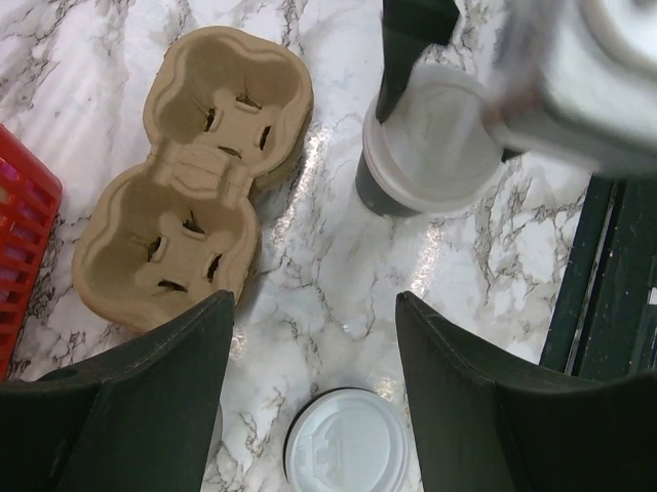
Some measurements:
**From this vantage point, how far off is the lid at column 347, row 445?**
29.4cm

**How much do the fingers need to go left or right to get in line with the lid at column 347, row 445?**
right: 1.8cm

